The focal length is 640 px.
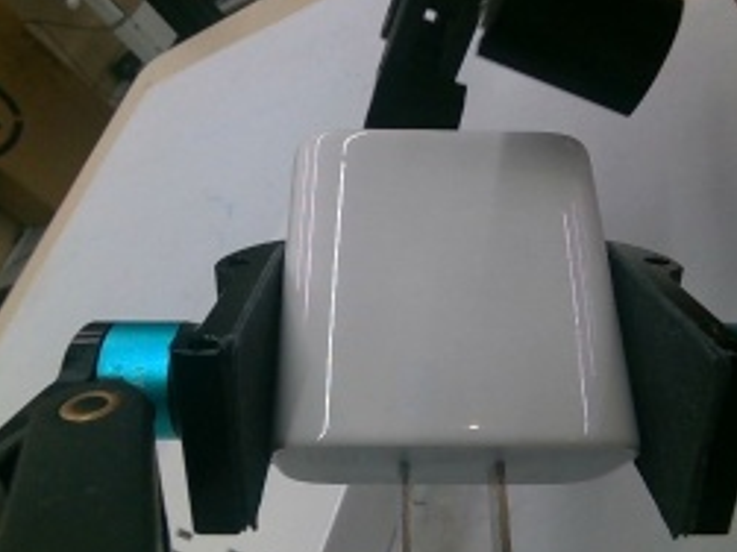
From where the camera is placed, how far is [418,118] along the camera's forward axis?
15.2 cm

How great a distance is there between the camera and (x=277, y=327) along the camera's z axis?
84mm

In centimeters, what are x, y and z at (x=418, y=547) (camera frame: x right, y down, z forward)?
(1.5, 8.1, 18.8)

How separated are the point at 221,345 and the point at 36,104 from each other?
2633mm

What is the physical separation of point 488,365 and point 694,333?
23 millimetres

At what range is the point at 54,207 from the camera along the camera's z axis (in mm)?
2355

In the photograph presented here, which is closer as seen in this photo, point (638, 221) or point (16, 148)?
point (638, 221)

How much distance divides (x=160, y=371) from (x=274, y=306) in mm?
16

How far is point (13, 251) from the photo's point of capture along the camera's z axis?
2.485 m

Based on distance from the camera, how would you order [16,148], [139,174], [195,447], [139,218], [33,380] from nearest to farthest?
[195,447] → [33,380] → [139,218] → [139,174] → [16,148]

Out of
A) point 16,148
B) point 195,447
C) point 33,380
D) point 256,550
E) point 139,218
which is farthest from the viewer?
point 16,148

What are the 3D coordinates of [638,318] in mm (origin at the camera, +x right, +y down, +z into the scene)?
(35, 5, 81)

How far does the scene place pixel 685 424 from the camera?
68 mm

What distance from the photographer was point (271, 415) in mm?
79

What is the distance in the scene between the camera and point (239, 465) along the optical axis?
7.1cm

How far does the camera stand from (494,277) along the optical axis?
0.085 meters

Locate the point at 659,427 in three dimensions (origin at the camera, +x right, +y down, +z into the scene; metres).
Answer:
(0.034, 0.018, 0.073)

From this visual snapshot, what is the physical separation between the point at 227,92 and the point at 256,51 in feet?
0.144

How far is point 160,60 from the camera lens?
2.058ft

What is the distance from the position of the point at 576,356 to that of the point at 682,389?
13mm

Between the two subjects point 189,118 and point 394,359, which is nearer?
point 394,359

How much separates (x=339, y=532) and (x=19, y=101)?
252.7 centimetres
